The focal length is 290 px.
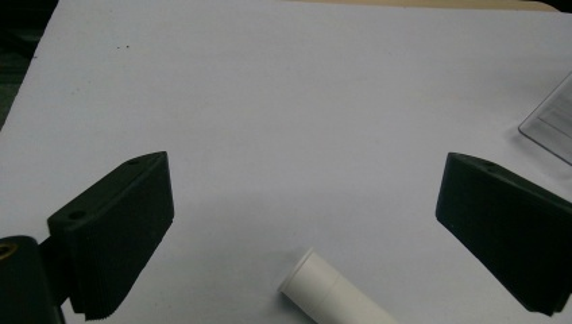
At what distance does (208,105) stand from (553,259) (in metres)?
0.21

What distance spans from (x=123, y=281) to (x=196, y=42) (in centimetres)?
25.1

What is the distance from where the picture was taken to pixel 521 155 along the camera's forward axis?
0.803 ft

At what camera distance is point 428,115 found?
258 millimetres

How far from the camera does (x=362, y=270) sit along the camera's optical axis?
0.16 meters

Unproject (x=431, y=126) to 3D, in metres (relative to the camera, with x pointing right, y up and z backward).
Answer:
(0.124, 0.031, -0.250)

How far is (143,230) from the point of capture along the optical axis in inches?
3.05

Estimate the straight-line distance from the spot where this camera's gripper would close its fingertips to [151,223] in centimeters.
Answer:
5.8

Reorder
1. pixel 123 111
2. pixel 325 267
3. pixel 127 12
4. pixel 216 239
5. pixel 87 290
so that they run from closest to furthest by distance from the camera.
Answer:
pixel 87 290 → pixel 325 267 → pixel 216 239 → pixel 123 111 → pixel 127 12

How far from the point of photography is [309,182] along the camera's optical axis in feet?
0.64

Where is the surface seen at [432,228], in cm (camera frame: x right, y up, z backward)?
(9.4, -4.3, -18.7)

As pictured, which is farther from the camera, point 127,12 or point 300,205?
point 127,12

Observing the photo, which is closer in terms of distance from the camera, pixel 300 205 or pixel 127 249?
pixel 127 249

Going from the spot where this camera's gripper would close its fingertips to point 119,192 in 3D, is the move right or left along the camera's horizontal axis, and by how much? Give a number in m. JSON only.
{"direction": "left", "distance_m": 0.049}

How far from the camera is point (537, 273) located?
0.07 metres

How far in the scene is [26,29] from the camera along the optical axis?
3.599 ft

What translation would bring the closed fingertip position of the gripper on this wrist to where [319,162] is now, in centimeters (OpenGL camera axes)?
(1.3, 0.2, -9.4)

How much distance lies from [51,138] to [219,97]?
0.11m

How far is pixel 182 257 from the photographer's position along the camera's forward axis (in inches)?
6.00

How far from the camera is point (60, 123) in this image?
0.19m

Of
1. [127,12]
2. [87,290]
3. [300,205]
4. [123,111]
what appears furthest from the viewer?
[127,12]

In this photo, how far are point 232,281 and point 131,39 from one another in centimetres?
23.2

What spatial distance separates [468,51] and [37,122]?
1.392 feet

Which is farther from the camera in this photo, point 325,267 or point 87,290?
point 325,267

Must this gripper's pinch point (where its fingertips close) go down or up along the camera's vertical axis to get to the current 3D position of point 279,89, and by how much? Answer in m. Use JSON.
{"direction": "up", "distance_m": 0.063}

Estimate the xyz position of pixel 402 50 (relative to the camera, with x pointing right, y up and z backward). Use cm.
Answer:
(12.9, 12.4, -32.3)

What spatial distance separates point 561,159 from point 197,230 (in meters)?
0.30
